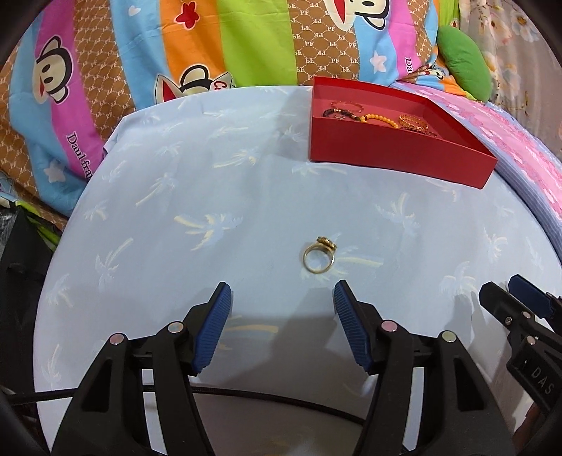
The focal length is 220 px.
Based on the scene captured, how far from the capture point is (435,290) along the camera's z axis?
11.8 cm

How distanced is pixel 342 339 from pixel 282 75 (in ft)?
1.463

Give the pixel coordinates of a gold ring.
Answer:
(319, 259)

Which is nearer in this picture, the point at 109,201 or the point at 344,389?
the point at 344,389

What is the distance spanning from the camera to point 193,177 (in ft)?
0.679

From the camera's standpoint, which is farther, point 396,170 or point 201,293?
point 396,170

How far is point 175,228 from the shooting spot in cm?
16.3

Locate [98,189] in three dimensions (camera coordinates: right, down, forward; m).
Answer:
(-0.247, -0.052, 0.211)

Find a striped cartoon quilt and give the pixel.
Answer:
(175,52)

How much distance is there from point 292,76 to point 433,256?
409 mm

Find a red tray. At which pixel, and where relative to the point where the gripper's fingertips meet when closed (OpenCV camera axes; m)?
(400, 150), offset (0.120, -0.112, 0.052)

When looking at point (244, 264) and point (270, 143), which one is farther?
point (270, 143)

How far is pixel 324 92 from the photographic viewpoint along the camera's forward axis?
0.345 meters

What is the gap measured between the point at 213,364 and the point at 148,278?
78 millimetres

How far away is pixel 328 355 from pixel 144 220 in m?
0.182

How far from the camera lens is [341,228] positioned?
15.7 centimetres

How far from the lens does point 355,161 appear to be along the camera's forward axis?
0.204 m

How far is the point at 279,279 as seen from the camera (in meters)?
0.133

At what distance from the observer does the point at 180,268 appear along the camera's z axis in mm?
139

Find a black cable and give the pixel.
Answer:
(245, 392)

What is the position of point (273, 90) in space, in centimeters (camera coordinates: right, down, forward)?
(-1.4, -26.1, 35.1)
